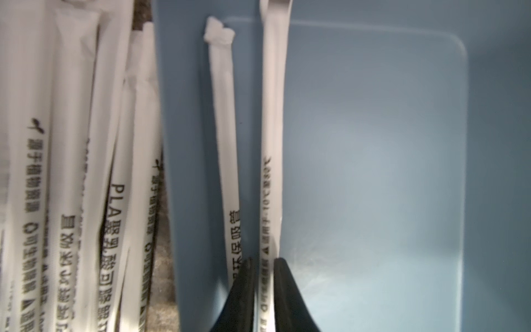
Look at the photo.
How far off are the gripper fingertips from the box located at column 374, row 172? Approximately 77 millimeters
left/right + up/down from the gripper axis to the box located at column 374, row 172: Right by 62 millimeters, up by 37 millimeters
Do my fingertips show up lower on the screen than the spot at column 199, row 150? Yes
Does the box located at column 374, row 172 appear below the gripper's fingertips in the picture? No
